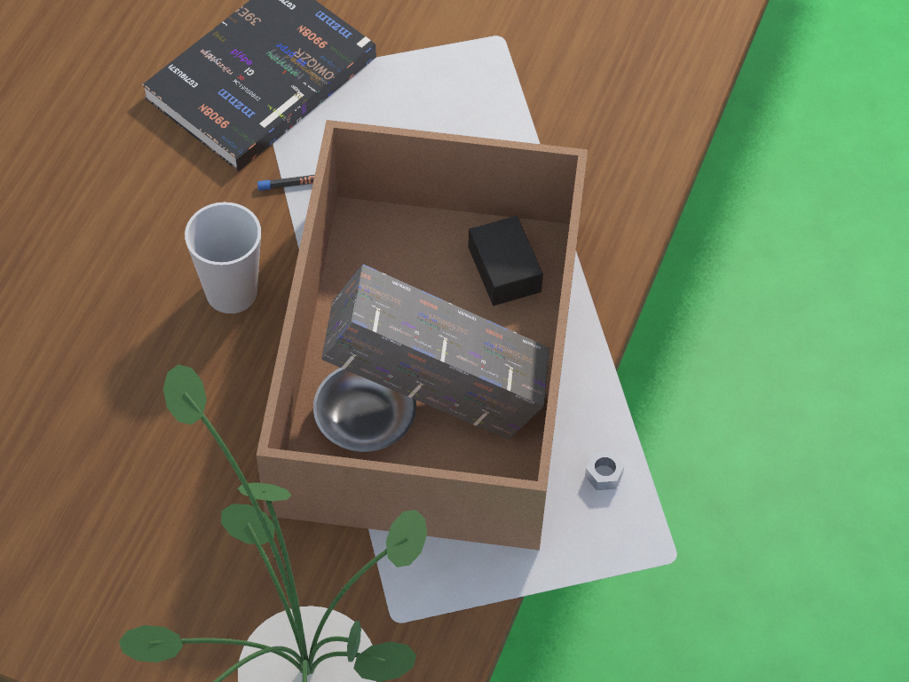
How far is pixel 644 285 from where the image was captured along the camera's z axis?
79.83 inches

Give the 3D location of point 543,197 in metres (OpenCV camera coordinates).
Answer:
(0.090, -0.145, 2.029)

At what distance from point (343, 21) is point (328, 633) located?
0.756 meters

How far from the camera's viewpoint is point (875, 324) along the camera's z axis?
2817 millimetres

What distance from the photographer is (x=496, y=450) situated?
192.2 centimetres

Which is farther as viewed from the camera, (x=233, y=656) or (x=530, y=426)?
(x=530, y=426)

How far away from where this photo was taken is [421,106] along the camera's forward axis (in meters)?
2.143

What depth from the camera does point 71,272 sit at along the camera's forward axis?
2026 millimetres

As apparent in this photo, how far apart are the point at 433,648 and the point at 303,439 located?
0.249 m

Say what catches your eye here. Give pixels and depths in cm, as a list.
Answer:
- box (505,260): 199.5 cm

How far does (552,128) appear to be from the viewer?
6.991 feet

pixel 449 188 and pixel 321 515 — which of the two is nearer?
pixel 321 515

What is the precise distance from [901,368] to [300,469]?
124.6 cm

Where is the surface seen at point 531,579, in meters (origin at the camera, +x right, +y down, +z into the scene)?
(0.071, 0.221, 1.855)

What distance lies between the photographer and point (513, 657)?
8.356 ft

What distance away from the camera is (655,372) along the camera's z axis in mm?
2771

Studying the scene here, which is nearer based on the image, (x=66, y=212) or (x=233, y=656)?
(x=233, y=656)

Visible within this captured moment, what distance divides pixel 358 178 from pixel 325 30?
0.704 ft
